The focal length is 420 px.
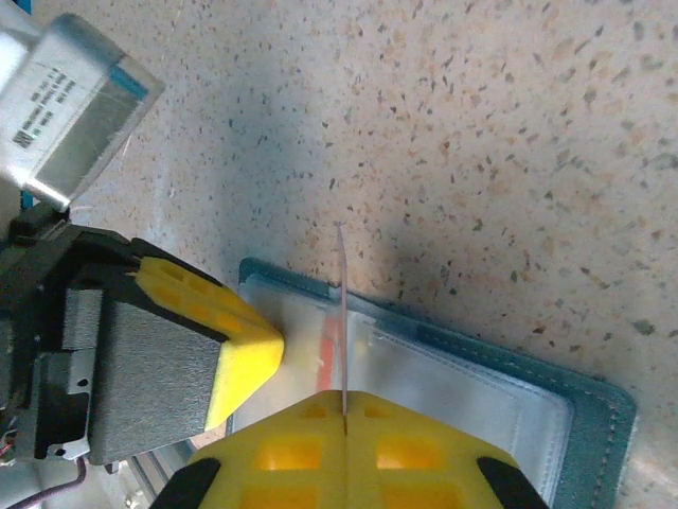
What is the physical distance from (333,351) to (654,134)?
0.12 m

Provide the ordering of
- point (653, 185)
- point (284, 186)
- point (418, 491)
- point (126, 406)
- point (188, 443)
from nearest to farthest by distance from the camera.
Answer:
point (418, 491) < point (653, 185) < point (126, 406) < point (284, 186) < point (188, 443)

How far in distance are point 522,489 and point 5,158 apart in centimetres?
12.2

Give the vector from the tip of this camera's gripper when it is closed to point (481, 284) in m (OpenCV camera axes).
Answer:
(0.039, -0.027, 0.026)

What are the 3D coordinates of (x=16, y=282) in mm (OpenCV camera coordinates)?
(-82, 6, 103)

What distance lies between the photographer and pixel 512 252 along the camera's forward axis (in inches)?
4.42

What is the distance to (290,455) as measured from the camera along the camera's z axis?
2.81 inches

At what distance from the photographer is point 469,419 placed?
12.3 centimetres

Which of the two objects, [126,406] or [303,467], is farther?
[126,406]

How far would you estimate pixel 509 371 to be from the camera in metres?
0.11

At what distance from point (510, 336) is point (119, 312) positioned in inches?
4.35

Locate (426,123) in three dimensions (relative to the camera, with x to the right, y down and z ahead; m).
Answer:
(0.026, -0.041, 0.126)

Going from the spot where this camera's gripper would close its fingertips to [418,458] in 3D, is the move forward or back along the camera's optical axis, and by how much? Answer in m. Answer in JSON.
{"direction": "back", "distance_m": 0.022}

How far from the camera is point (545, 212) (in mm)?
106

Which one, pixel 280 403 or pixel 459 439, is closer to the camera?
pixel 459 439

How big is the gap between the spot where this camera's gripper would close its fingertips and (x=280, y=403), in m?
0.10

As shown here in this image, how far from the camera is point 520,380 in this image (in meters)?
0.11

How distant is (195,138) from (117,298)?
0.13m

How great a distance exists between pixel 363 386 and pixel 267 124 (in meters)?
0.11

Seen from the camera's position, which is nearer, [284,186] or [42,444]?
[42,444]

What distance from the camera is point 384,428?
2.84 inches

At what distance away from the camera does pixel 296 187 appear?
0.17 metres

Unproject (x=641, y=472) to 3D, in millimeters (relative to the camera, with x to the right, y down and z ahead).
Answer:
(71, 50, 96)

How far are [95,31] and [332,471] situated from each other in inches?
4.20

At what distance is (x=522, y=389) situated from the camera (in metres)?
0.11

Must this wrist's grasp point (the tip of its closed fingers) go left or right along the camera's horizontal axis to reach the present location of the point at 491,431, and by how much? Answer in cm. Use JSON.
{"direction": "right", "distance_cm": 4.2}

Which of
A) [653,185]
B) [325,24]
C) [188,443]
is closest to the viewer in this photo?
[653,185]
